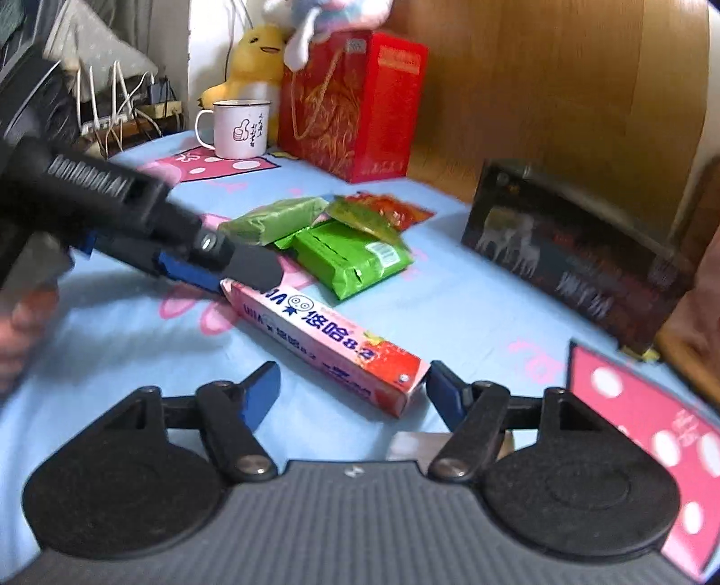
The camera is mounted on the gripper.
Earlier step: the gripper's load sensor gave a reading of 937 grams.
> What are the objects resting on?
They are on a table covered with a light blue cloth that has pink designs.
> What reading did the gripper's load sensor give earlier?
The load sensor gave a reading of 937 grams.
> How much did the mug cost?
Can't tell from the photo.
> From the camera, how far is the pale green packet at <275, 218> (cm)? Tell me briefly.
Around 23.7 cm.
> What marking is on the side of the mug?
A thumbs-up drawing with some writing.
